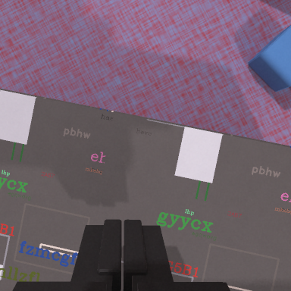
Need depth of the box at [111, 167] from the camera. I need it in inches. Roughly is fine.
5 in
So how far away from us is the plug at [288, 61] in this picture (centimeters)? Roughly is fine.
16 cm
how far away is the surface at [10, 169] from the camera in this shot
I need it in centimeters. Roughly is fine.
11 cm
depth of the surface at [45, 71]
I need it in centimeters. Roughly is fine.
18 cm
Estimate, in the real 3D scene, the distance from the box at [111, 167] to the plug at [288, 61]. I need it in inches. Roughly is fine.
5 in
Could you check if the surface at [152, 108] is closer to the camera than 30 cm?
yes
